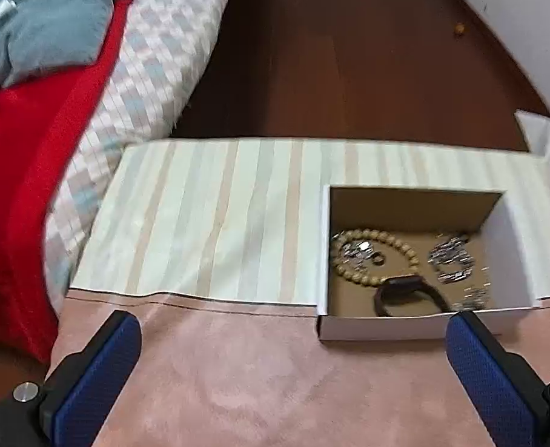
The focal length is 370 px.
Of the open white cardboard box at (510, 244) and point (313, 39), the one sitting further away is point (313, 39).
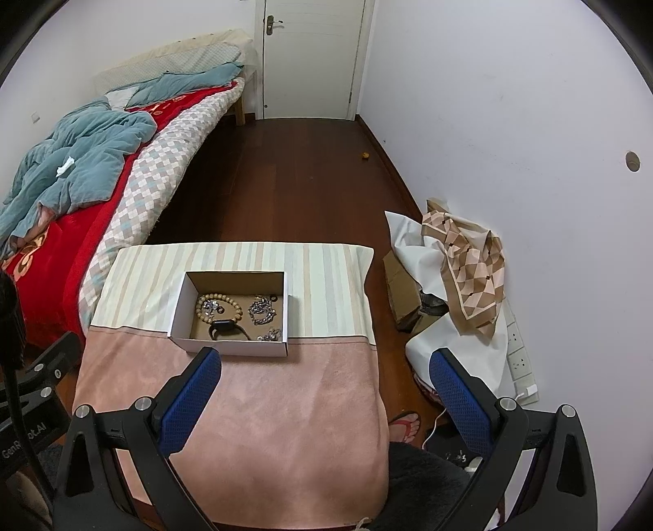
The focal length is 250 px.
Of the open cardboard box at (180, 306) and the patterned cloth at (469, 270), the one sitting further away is the patterned cloth.
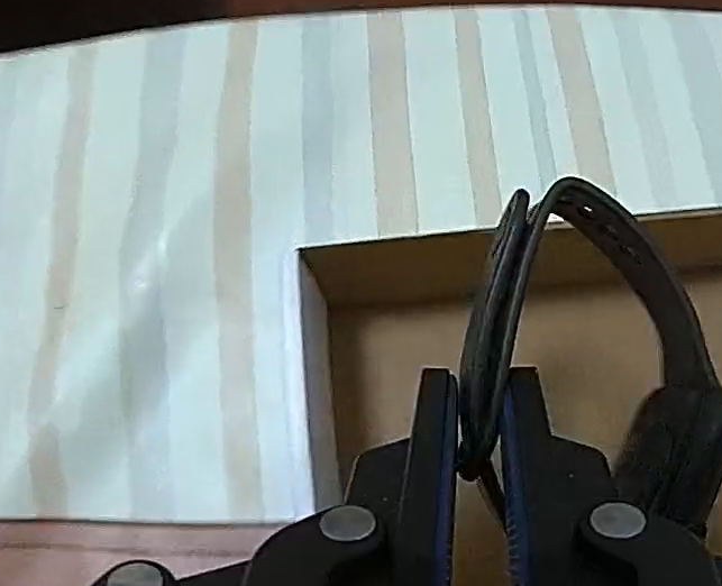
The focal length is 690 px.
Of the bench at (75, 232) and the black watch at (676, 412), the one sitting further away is the bench.
